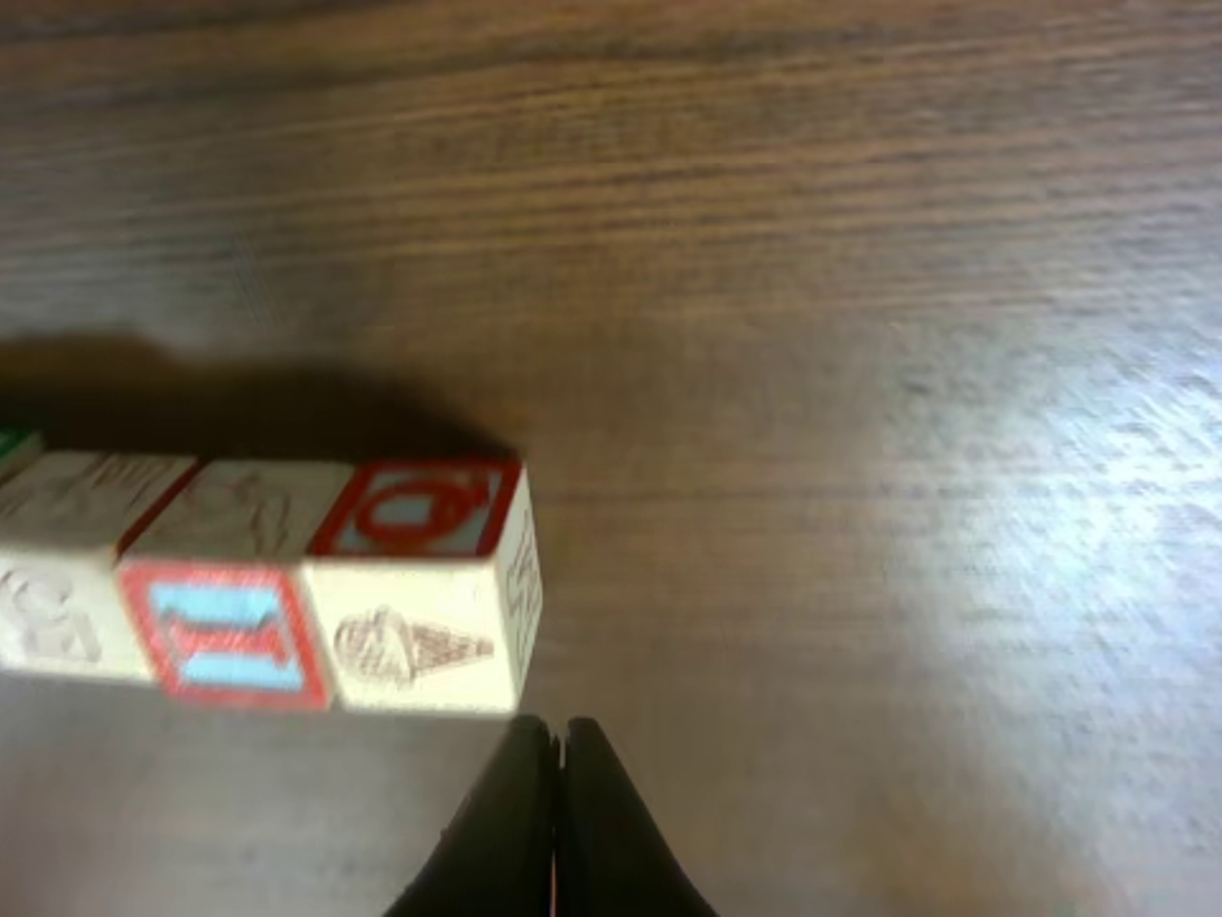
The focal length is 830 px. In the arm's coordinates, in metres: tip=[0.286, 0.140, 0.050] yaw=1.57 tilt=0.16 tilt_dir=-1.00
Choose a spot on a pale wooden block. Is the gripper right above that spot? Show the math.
Pale wooden block: at (39, 538)
Where the gripper would land: (595, 498)
Error right in the picture: about -0.086 m
Error up in the picture: about 0.002 m
Picture right, in the arm's axes = (cos(yaw), sin(yaw)) = (cos(1.57), sin(1.57)) = (0.001, 1.000)
Picture up, in the arm's axes = (-sin(yaw), cos(yaw)) = (-1.000, 0.001)
Move = error right * picture right + error up * picture up = -0.086 * (0.001, 1.000) + 0.002 * (-1.000, 0.001) = (-0.002, -0.086) m
Target = tip + move = (0.286, 0.140) + (-0.002, -0.086) = (0.284, 0.054) m
Length of the move = sqrt((-0.002)^2 + (-0.086)^2) = 0.086 m
Lined up (within 0.02 m)? 0.086 >= 0.02, so no
